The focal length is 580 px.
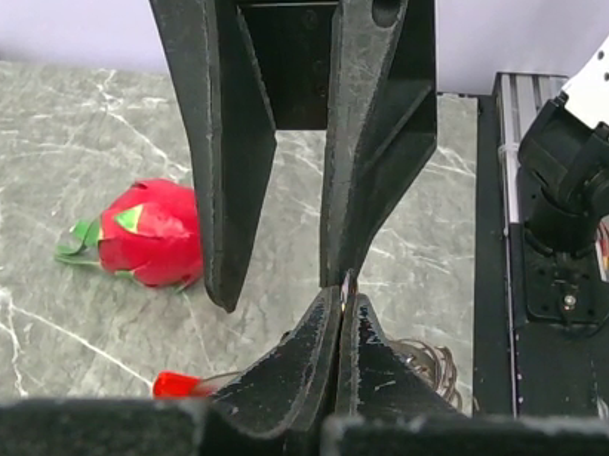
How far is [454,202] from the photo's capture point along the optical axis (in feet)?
1.96

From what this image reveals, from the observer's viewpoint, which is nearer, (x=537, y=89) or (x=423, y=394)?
(x=423, y=394)

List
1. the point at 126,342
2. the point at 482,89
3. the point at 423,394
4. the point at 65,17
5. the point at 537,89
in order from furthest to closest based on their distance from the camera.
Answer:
1. the point at 65,17
2. the point at 482,89
3. the point at 537,89
4. the point at 126,342
5. the point at 423,394

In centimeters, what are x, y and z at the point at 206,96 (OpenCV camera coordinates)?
(-2.5, -3.4, 15.6)

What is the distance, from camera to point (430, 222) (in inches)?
22.86

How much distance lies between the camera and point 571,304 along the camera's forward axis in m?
0.48

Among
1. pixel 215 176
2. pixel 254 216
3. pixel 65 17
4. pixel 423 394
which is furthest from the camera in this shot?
pixel 65 17

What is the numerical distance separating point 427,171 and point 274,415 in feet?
1.91

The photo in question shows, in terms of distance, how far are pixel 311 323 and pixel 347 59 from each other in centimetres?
6.7

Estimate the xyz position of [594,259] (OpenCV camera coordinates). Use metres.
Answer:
(0.272, 0.030, 0.515)

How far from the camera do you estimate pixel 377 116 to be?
14.9cm

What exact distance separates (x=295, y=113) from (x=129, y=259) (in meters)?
0.35

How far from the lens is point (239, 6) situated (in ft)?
0.54

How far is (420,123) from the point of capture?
7.36 inches

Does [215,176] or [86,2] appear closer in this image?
[215,176]

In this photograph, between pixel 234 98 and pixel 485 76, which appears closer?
pixel 234 98

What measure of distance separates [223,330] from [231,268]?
359 millimetres

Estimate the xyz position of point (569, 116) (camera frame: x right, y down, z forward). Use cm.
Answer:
(20.9, -8.9, 43.8)

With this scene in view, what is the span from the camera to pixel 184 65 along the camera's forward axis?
157 millimetres

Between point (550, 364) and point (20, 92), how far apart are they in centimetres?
71.6

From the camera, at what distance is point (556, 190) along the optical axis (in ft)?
1.48

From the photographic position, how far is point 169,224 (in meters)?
0.49

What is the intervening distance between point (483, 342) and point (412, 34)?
37.4 centimetres
